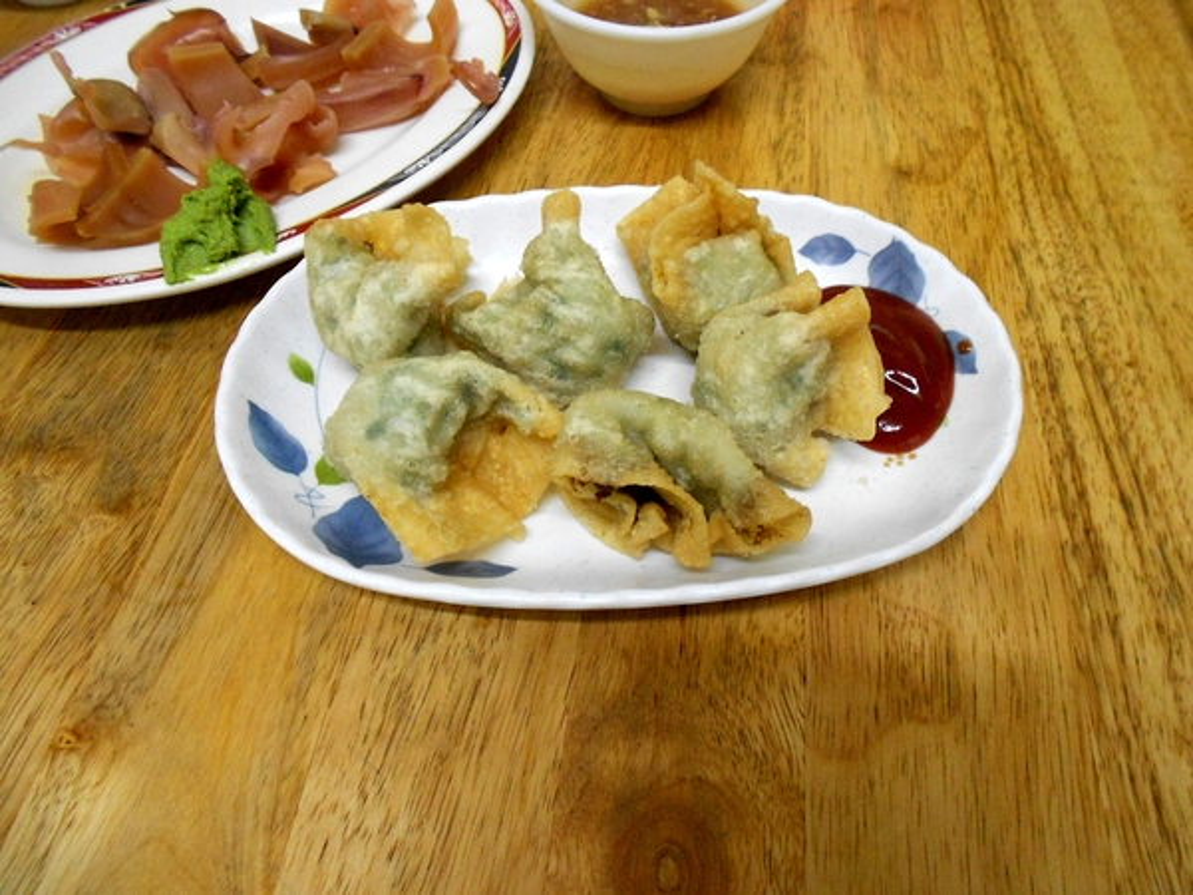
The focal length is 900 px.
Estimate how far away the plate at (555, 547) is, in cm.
29.5
